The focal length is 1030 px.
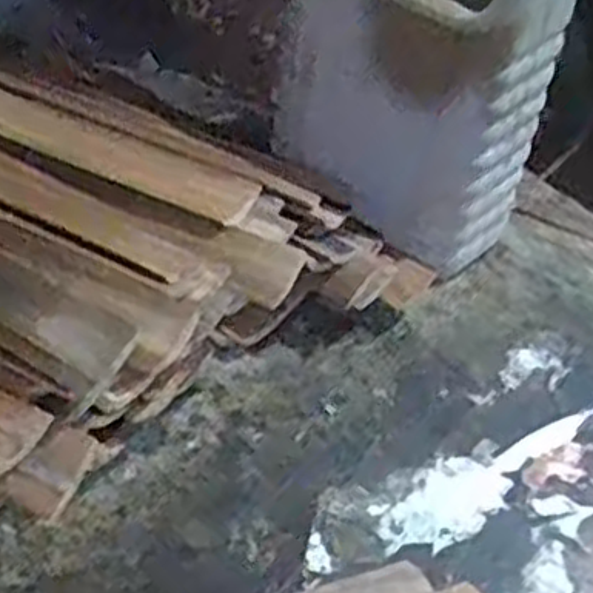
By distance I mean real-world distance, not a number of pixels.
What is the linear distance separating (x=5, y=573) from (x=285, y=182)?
29.6 centimetres

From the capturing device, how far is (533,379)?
68.5 cm

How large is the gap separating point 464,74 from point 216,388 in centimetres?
24.8

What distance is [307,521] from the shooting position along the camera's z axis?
0.572 m

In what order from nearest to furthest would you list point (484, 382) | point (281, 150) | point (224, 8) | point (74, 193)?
point (74, 193), point (484, 382), point (281, 150), point (224, 8)

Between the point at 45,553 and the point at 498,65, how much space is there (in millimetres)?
390

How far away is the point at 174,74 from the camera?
94.7cm

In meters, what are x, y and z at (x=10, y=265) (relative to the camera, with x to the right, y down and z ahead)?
(-0.146, -0.016, 0.518)

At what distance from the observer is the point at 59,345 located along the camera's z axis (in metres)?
0.488

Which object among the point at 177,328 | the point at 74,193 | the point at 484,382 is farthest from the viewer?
the point at 484,382

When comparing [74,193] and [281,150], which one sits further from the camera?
[281,150]

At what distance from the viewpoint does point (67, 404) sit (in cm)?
47.9

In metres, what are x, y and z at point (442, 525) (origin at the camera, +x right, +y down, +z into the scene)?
(0.082, 0.129, 0.580)

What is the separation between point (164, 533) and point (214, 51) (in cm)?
49.2

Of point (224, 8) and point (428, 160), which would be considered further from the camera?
point (224, 8)

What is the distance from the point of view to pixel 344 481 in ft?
1.947

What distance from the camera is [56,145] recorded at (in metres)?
0.627

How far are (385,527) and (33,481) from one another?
205 millimetres

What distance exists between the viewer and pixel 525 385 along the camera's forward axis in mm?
678

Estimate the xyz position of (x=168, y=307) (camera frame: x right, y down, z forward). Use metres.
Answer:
(-0.063, 0.005, 0.506)

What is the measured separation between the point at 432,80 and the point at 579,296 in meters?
0.199

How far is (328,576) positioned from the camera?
550 millimetres
